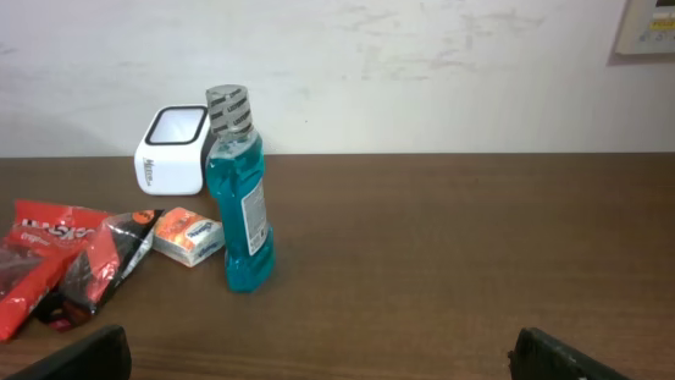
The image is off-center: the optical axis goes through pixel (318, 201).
Query: Tell me the x, y, z offset in inches from the gripper's fingertips to the blue bottle, along camera axes x right, y down, z forward.
Result: (-2.4, -2.5, 8.0)
